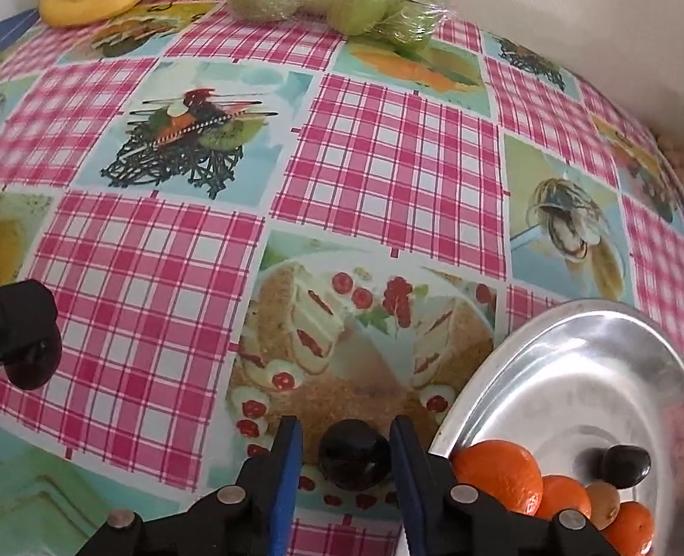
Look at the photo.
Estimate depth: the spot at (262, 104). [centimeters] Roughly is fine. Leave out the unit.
20
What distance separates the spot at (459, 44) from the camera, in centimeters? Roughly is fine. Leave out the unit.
28
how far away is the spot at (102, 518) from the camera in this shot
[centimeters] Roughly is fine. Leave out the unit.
10
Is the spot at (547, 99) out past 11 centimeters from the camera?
Yes.
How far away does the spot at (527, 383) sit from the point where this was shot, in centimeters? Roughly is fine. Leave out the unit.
15
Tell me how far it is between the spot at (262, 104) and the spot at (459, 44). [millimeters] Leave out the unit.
214
